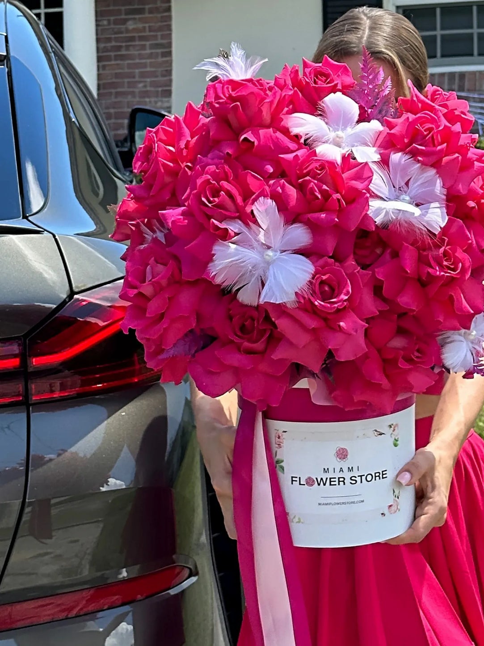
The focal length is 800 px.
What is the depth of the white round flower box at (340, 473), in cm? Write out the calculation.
Edge pixels: (307, 379), (307, 548)
Real size: about 27.4 cm
Size in the image = 548 - 379 = 169 px
Distance from the camera = focal length * real size / size in the image = 800 * 27.4 / 169 = 129.7 cm
